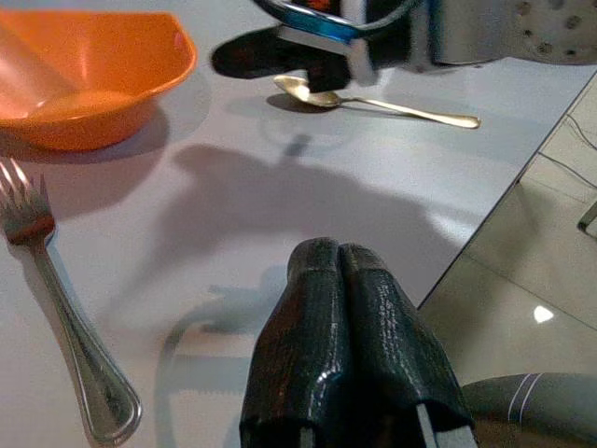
**Question:** What is the depth value of the gold spoon @ <373, 102>?
**Answer:** 35.0 cm

**Question:** Of the fork handle @ <85, 374> and the spot at <424, 105>, is the latter farther from the camera?
**Answer:** yes

**Question:** Based on this photo, what's the distance between the gold spoon @ <373, 102> and the spot at <171, 371>?
**Answer:** 28.3 cm

**Question:** what is distance of the spot at <473, 199> to the camera
**Answer:** 26.3 cm

**Question:** Estimate how far from the lens the spot at <93, 295> is.
**Answer:** 18.9 cm

